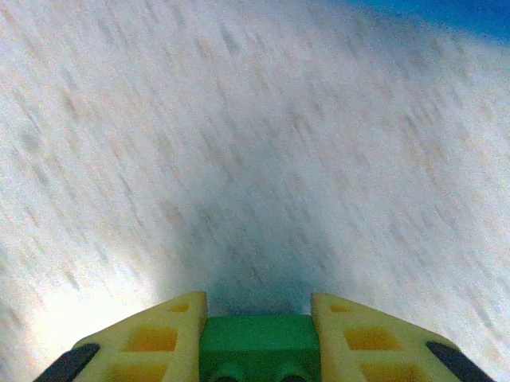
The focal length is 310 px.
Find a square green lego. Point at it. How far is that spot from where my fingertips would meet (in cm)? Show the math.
Where the fingertips would meet: pixel (260, 309), depth ≈ 9.3 cm
Square green lego: pixel (243, 348), depth ≈ 7.0 cm
Ahead = object depth - fingertip depth = 7.0 - 9.3 = -2.3 cm
Right of the fingertips ≈ -0.4 cm
Down from the fingertips ≈ 0.0 cm
Distance = sqrt(ahead^2 + right^2 + down^2) = sqrt((-2.3)^2 + (-0.4)^2 + 0.0^2) = 2.3 cm
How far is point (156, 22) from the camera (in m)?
0.086
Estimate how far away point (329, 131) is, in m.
0.094
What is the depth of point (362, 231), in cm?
9.9
